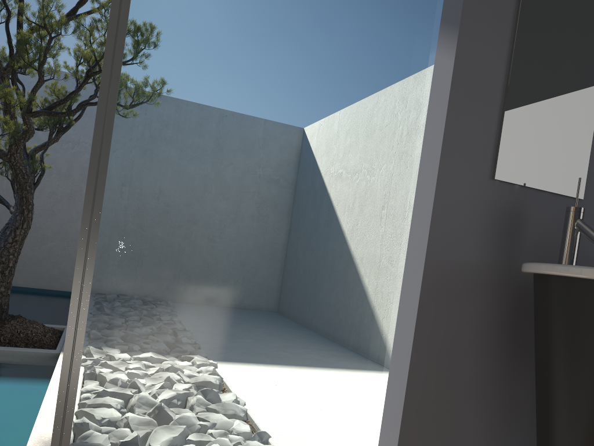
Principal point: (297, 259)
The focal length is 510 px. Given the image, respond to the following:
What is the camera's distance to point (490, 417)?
5.12ft

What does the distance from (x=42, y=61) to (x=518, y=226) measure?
109 inches

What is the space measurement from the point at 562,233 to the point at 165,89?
1166mm

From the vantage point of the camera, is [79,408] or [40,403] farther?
[40,403]

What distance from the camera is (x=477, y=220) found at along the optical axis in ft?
4.91

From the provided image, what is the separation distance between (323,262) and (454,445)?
2.20ft

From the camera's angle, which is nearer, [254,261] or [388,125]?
[254,261]

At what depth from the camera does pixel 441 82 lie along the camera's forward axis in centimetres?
148

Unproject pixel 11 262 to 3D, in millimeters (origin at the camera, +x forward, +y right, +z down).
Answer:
(3715, -2064, 14)

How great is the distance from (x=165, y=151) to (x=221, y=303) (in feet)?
1.37

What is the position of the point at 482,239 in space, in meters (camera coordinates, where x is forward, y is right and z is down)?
(1.51, 0.54, -0.06)

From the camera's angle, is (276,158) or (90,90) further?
(90,90)

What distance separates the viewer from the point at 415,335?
1447mm

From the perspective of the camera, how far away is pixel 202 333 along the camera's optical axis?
1355 millimetres

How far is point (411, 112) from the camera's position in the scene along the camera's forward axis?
5.02 feet

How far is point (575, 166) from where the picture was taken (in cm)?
160

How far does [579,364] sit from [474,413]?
50 centimetres

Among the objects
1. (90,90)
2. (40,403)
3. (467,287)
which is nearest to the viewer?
(467,287)

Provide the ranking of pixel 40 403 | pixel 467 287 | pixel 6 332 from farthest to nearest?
1. pixel 6 332
2. pixel 40 403
3. pixel 467 287

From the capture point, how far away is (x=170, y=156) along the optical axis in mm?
1298

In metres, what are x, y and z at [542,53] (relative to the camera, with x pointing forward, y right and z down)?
(1.52, 0.73, -0.61)

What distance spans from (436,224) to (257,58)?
0.67m

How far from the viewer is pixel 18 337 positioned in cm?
367
